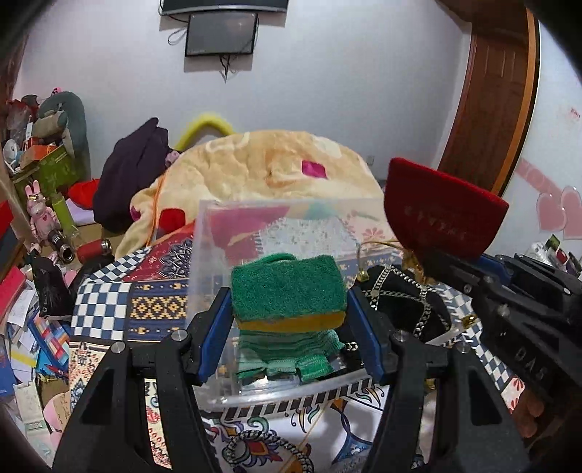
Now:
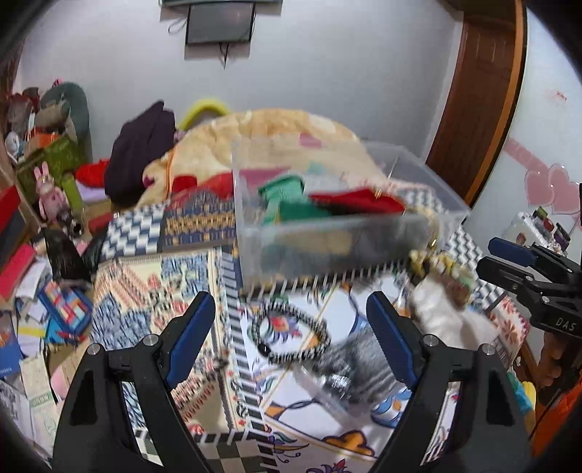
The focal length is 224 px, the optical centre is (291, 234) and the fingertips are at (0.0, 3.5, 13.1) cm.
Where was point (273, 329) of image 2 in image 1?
[250, 453]
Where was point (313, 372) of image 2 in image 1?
out of view
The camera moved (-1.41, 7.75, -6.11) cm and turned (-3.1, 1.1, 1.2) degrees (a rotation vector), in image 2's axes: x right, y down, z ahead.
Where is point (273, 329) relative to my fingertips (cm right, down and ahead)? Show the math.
Same point in image 1: (250, 453)
Lens distortion: too large to triangulate
Depth by eye ≈ 17.0 cm
Right of the camera ≈ -1.4 cm
Down from the camera ≈ 7.7 cm
From the fingertips = (right, down, depth) - fingertips = (-1.4, 7.7, 17.0) - (0.0, 3.5, 13.1) = (-1.4, 4.2, 3.9) cm
Between the fingers? no
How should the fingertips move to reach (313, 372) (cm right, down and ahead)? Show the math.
Same point in image 1: out of view, so can't triangulate
Depth by eye ≈ 13.5 cm
Right of the camera ≈ 1.6 cm
Down from the camera ≈ 9.6 cm
From the fingertips = (right, down, depth) - fingertips = (1.6, 9.6, 13.5) - (0.0, 3.5, 13.1) = (1.6, 6.1, 0.4) cm
Between the fingers? no
